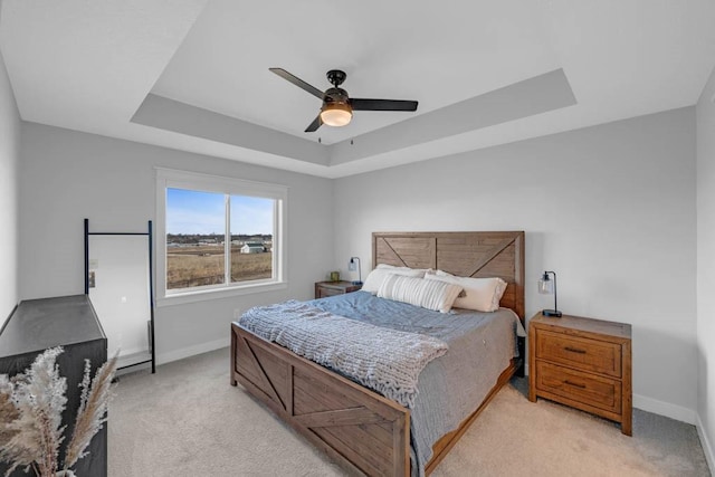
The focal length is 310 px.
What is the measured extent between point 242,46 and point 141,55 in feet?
2.06

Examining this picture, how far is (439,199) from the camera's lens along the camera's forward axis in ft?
12.9

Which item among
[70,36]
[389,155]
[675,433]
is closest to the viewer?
[70,36]

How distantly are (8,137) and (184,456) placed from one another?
2356 millimetres

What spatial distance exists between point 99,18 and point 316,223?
373 centimetres

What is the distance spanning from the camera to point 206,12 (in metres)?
1.78

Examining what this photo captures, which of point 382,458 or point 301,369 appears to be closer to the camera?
point 382,458

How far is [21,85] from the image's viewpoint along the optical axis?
2.07 meters

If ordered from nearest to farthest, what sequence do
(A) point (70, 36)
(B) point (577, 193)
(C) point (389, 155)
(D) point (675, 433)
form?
(A) point (70, 36)
(D) point (675, 433)
(B) point (577, 193)
(C) point (389, 155)

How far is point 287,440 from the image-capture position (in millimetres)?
2182

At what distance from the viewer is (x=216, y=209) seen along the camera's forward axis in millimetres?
4043

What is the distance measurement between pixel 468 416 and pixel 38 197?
13.2 ft

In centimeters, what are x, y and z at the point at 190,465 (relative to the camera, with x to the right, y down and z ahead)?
(-106, 143, 196)

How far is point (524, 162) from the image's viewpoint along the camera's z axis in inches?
127

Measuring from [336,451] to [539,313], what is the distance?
2203mm

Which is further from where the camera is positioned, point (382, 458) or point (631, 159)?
point (631, 159)

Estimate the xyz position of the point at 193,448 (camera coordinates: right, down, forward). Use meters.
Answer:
(-1.12, 1.43, 2.12)

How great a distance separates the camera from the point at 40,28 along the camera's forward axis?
1.53 metres

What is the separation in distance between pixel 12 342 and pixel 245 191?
292 centimetres

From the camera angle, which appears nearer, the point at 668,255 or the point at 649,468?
the point at 649,468

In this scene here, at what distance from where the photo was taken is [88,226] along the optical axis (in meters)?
3.03

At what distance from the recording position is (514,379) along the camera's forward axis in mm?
3102

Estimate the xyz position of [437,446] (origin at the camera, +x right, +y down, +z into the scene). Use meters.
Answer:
(0.48, 1.25, 1.86)
